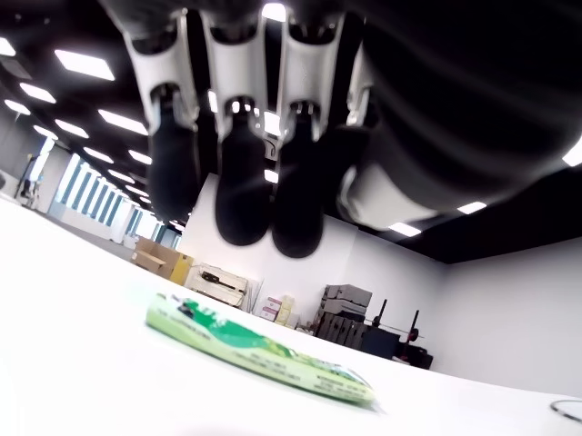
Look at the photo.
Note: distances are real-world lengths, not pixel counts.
I want to know how far the point at <190, 334> is from the point at <336, 387>. Roughly is fine. Answer: 3 in
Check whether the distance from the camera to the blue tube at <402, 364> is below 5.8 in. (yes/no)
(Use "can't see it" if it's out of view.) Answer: can't see it
Give a pixel on the tube, and its distance along the optical axis in inches. (Use "can't see it" if it's out of view.) Answer: <259, 350>, 8 in
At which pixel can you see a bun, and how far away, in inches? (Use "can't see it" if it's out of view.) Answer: can't see it
